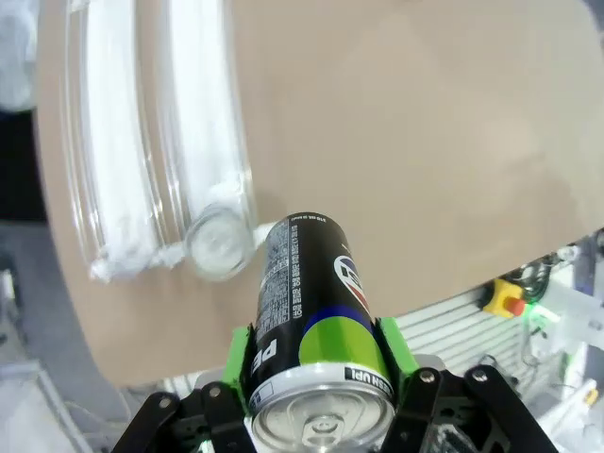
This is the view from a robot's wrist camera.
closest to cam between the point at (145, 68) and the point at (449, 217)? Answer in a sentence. The point at (145, 68) is nearer the lens.
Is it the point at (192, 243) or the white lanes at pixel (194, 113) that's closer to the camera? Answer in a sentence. Pretty sure it's the point at (192, 243).
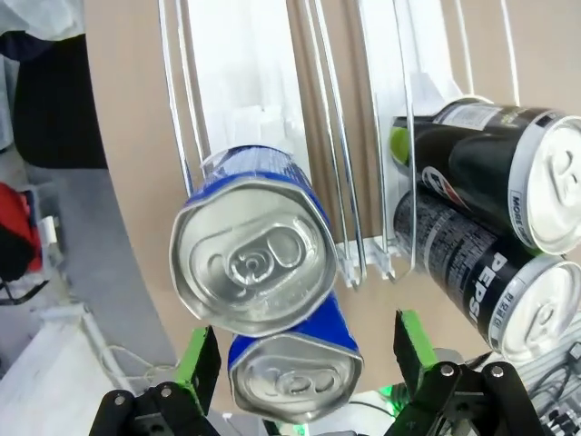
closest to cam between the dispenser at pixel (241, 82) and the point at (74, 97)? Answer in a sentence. The dispenser at pixel (241, 82) is nearer the lens.
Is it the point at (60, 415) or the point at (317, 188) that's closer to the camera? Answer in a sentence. Pretty sure it's the point at (317, 188).
